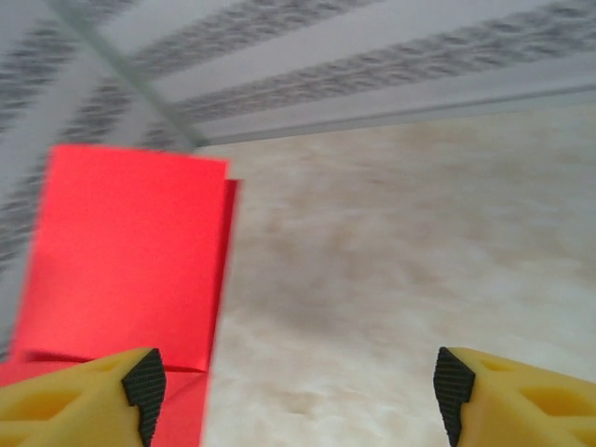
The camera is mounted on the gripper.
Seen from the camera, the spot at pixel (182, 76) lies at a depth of 29.4 inches.
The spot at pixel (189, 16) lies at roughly 23.8 inches from the camera.
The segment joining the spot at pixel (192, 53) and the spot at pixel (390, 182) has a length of 17.8 inches.
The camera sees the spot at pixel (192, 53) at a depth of 26.8 inches.
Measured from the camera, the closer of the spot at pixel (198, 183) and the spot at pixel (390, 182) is the spot at pixel (198, 183).
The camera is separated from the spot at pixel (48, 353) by 7.0 inches.
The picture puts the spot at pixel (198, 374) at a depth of 7.2 inches.
